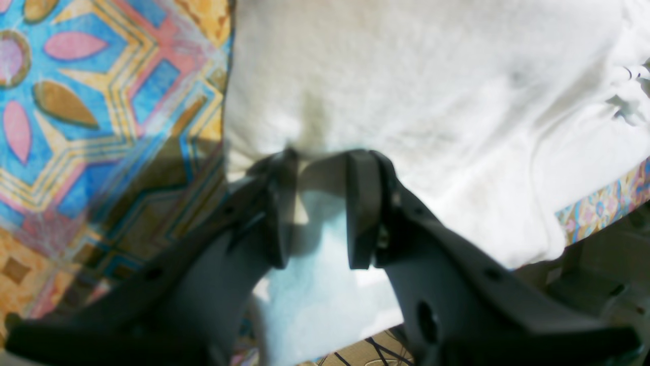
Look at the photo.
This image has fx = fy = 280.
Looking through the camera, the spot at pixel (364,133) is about 11.5 centimetres away.
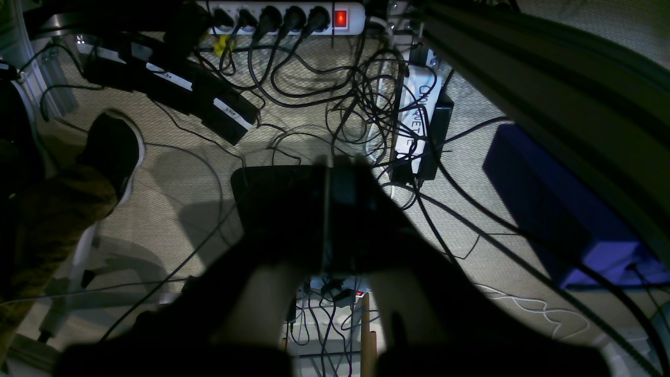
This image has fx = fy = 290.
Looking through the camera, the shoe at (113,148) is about 61.0 centimetres away.
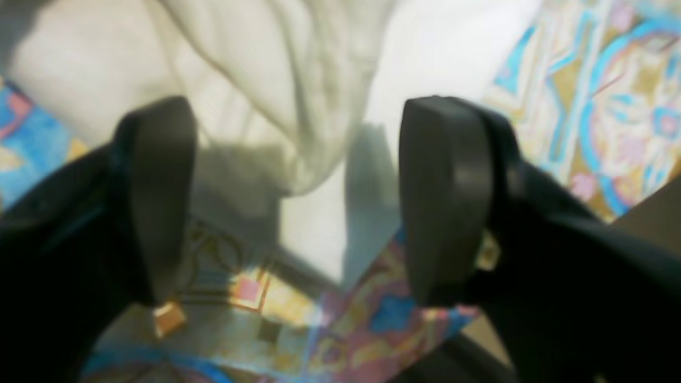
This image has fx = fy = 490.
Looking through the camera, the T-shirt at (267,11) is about 12.8 centimetres away.
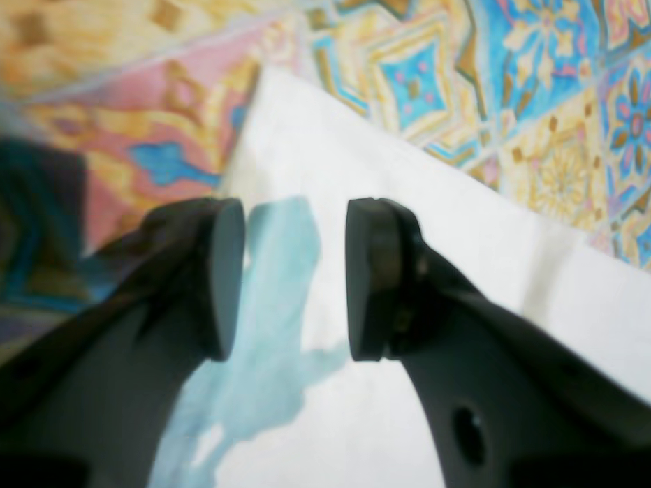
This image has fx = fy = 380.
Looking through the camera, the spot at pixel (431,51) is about 16.8 centimetres away.
